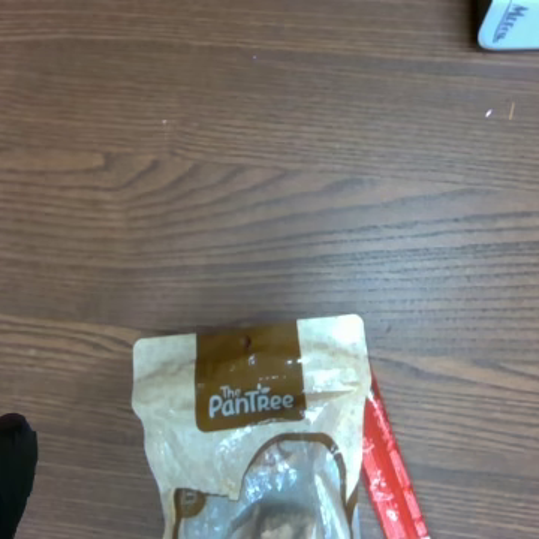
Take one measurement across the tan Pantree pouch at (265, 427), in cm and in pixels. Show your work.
Physical size ≈ 14.2 cm
Edge pixels: (144, 427), (361, 427)
Size in pixels = 361 − 144 = 217 px
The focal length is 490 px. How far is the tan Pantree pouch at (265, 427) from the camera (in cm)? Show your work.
Depth = focal length × physical size / size in pixels = 490 × 14.2 / 217 = 32.1 cm
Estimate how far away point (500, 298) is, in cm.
33.4
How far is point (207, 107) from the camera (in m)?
0.354
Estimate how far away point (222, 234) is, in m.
0.343
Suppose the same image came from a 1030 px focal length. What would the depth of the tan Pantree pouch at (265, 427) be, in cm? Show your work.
Depth = focal length × physical size / size in pixels = 1030 × 14.2 / 217 = 67.4 cm
